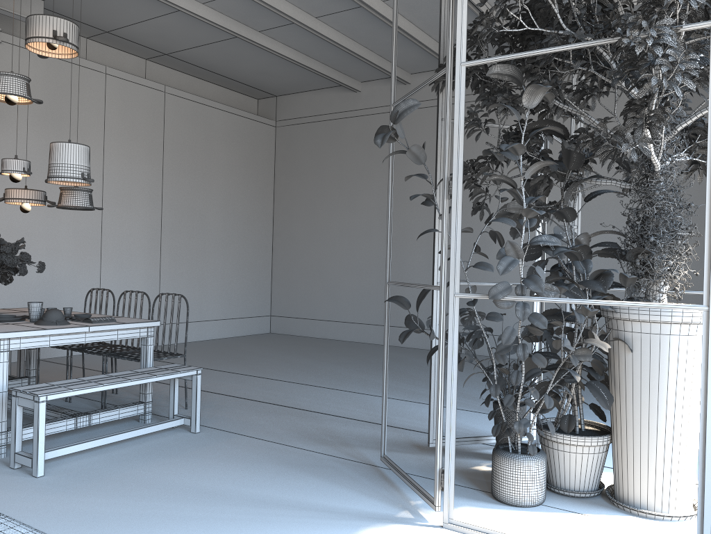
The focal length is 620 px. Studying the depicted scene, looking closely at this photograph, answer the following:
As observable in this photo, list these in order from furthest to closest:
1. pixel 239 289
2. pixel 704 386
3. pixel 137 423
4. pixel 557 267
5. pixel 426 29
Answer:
pixel 239 289 → pixel 426 29 → pixel 137 423 → pixel 557 267 → pixel 704 386

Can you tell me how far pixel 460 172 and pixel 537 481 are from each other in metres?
1.70

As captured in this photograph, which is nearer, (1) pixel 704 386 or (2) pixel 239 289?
(1) pixel 704 386

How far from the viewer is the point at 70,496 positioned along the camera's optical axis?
327 cm

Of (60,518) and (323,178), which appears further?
(323,178)

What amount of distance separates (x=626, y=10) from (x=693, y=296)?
16.8ft

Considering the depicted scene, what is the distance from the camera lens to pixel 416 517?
10.2 feet

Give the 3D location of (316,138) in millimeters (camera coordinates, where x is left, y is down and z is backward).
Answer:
(686, -2251, -10762)

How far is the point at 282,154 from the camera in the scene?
36.6 ft

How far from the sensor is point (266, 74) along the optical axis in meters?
9.96

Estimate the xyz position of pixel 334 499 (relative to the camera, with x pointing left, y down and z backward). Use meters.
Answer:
(0.11, 1.25, -3.32)

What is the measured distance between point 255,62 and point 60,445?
6.83 meters

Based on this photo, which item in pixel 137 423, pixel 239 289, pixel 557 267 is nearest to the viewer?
pixel 557 267

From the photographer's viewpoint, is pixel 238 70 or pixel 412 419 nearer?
pixel 412 419

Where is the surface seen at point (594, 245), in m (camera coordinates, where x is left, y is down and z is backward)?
(-1.37, -0.12, -3.53)

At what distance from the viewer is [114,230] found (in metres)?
8.48

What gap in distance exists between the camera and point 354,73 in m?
9.80

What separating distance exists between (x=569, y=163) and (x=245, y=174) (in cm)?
780

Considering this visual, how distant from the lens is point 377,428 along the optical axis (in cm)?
480

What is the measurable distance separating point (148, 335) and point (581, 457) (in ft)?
10.5

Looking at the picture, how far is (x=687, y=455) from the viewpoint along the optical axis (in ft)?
10.4

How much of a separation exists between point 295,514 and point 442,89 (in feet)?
9.04

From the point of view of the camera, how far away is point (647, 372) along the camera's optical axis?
3183 millimetres
